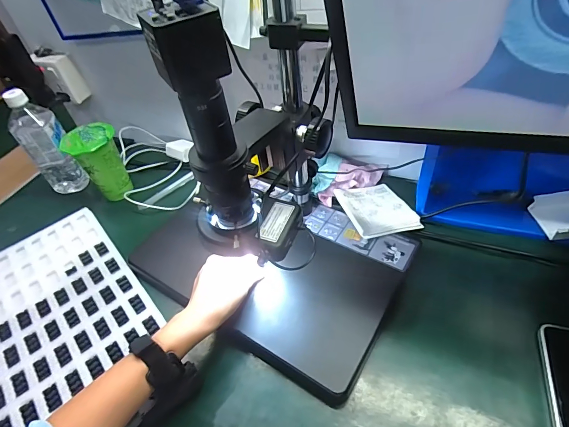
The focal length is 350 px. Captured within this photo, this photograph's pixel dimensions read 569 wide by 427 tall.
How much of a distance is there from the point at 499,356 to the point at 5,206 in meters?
0.862

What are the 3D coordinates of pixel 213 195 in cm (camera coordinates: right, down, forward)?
(-7.4, -1.8, 37.0)

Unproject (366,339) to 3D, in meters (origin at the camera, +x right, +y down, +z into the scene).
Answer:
(0.098, 0.150, 0.416)

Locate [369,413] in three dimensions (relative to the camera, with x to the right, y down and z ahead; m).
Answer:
(0.093, 0.218, 0.380)

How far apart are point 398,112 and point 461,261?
25.4 centimetres

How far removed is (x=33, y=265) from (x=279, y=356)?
1.406 feet

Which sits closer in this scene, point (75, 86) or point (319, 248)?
point (319, 248)

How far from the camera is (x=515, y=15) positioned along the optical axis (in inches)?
10.09

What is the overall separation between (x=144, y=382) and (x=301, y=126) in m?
0.323

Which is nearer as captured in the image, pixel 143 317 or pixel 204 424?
pixel 204 424

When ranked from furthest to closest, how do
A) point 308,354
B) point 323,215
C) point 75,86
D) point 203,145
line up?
point 75,86 > point 323,215 > point 308,354 > point 203,145

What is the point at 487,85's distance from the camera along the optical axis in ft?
1.011

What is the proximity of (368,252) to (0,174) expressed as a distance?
41.71 inches

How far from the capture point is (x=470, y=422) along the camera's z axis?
36.3cm

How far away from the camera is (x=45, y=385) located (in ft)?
1.396

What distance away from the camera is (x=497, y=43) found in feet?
0.907

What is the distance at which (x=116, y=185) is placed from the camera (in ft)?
2.115

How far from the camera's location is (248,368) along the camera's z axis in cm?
42.5

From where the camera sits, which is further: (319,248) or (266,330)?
(319,248)

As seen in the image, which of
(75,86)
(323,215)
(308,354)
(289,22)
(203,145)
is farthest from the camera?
(75,86)

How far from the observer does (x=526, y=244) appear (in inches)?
19.79

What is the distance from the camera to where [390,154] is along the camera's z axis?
60.6 centimetres
